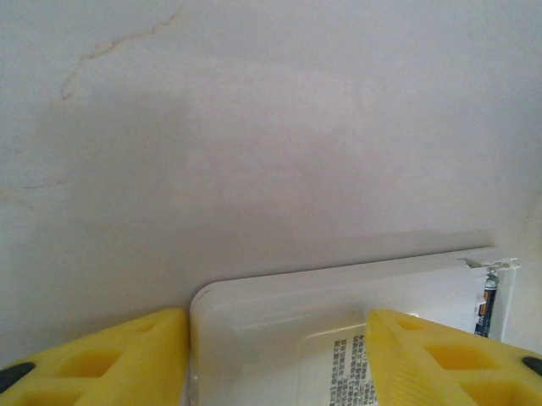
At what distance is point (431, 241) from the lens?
12.2cm

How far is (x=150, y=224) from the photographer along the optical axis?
0.082m

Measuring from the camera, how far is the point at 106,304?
8.2 centimetres

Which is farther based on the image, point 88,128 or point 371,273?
point 371,273

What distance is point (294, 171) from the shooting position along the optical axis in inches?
3.74

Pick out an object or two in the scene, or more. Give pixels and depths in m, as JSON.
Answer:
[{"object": "remote", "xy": [279, 304], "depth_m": 0.088}]

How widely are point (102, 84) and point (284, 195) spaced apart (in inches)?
2.08

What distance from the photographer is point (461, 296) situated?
111 millimetres

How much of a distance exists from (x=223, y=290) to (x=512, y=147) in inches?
4.90

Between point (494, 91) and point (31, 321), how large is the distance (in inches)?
6.27

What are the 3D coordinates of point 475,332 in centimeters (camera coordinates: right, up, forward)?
(7.4, -4.7, 11.9)

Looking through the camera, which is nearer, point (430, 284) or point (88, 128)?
point (88, 128)

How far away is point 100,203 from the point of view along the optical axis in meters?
0.077

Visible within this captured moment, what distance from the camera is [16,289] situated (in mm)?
74

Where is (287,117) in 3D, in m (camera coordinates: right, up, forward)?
(0.004, 0.023, 0.091)

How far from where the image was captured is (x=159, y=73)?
77 mm

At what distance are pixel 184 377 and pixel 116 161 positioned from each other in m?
0.060
